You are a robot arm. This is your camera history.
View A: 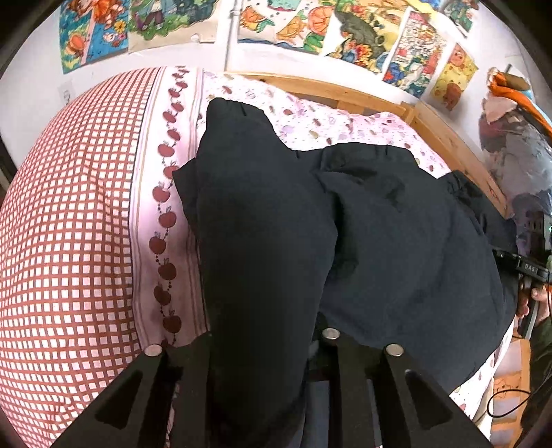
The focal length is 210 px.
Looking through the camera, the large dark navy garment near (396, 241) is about 0.13 metres away.
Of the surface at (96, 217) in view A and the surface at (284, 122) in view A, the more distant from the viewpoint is the surface at (284, 122) in view A.
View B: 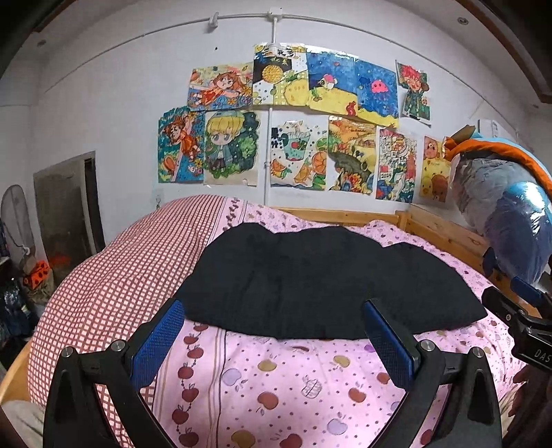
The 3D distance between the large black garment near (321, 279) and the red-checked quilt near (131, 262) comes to 0.31 metres.
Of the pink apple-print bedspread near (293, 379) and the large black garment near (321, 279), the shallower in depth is the pink apple-print bedspread.
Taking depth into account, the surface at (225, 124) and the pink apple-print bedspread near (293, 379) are 0.97 metres apart.
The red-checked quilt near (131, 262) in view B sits 0.31 metres from the camera.
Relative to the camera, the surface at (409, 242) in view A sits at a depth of 0.13 metres.
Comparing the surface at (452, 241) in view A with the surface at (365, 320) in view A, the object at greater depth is the surface at (452, 241) in view A.
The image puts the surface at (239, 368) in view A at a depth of 0.07 metres.
